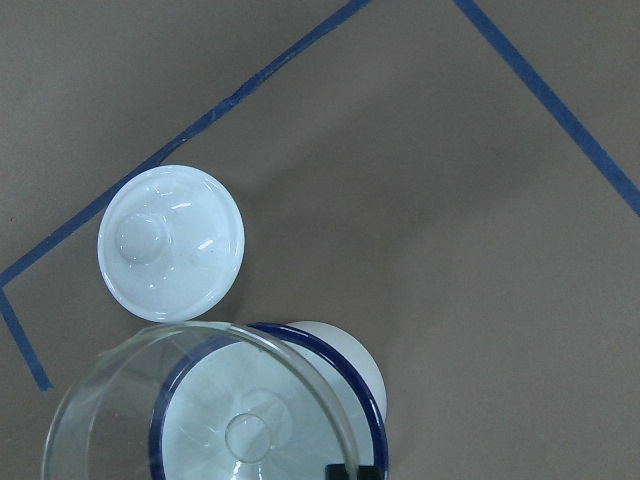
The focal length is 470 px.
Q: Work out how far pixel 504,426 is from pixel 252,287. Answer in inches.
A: 7.0 inches
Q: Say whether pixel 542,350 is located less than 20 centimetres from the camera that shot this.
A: nope
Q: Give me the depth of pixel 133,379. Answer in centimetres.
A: 21.4 centimetres
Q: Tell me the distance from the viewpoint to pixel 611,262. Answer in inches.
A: 10.7 inches
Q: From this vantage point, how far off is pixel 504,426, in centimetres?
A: 27.4 centimetres
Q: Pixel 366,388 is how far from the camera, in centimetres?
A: 19.5 centimetres
